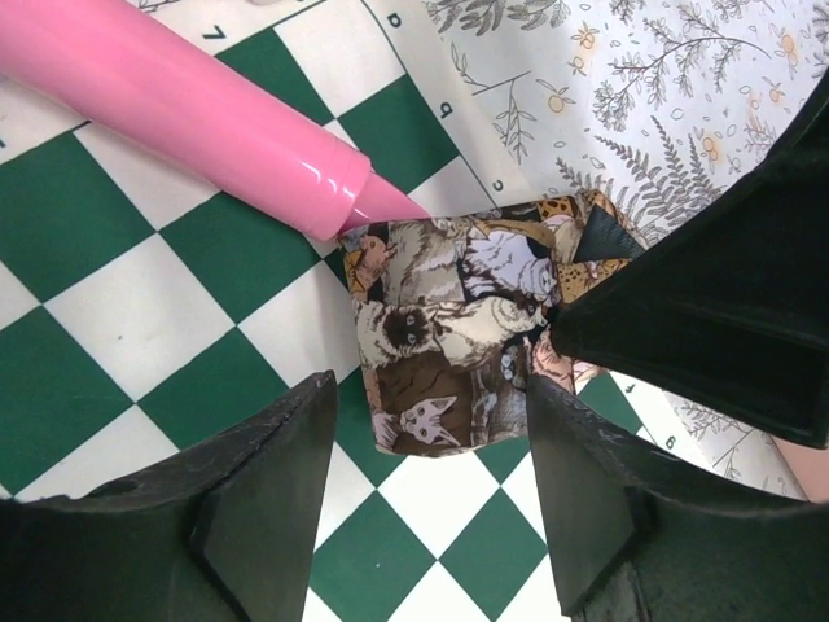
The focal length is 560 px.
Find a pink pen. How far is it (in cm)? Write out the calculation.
Pixel: (83, 48)
Edge pixels: (137, 142), (190, 42)
Size in pixels = sqrt((190 - 137)^2 + (142 - 42)^2) = 113 px
Physical size ≈ 3.1 cm
Distance from the camera = focal length * physical size / size in pixels = 560 * 3.1 / 113 = 15.4 cm
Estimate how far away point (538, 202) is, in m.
0.23
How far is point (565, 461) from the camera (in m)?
0.10
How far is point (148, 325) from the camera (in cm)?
16.7
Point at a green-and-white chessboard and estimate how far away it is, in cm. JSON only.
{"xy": [110, 310], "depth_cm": 16.3}
